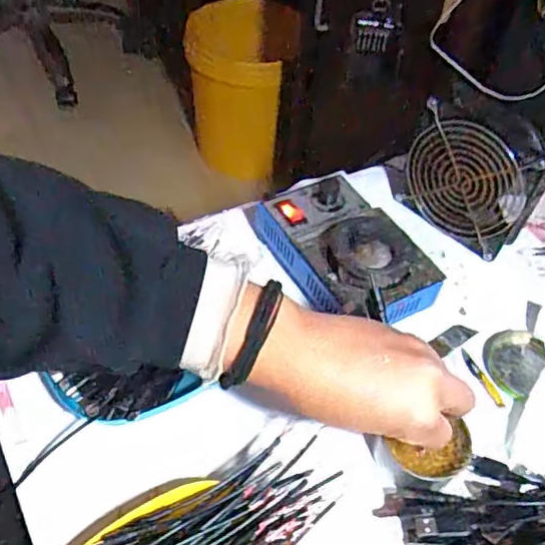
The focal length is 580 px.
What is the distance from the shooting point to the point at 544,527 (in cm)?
34.6

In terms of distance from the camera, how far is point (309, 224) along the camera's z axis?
0.505 metres

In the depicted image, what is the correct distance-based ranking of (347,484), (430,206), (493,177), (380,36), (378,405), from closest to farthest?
(378,405) → (347,484) → (493,177) → (430,206) → (380,36)

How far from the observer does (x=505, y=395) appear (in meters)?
0.451

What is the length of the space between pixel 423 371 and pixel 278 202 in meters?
0.248

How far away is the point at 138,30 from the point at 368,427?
4.569 ft

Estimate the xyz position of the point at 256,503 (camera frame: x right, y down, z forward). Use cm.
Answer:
(-0.9, 14.1, 34.1)

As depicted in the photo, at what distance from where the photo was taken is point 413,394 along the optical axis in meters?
0.306

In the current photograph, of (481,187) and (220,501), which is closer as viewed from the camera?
(220,501)

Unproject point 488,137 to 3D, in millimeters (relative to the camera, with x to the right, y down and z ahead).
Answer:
(183, -113, 503)

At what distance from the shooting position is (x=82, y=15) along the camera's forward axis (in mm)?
1495

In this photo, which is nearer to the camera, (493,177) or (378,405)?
(378,405)

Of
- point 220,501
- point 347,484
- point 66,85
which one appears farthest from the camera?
point 66,85

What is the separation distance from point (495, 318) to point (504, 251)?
0.082 m

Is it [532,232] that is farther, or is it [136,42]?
[136,42]

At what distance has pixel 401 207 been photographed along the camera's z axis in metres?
0.585

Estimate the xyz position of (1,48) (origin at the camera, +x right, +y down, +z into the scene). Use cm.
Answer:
(-67.9, -55.6, 150.7)

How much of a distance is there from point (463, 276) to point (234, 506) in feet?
1.032

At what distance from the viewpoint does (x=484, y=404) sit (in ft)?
1.467

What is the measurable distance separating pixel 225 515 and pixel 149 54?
1403 mm

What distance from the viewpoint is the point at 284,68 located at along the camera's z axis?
118.8cm

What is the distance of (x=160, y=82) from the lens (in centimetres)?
136.6

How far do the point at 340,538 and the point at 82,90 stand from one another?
1.352 meters
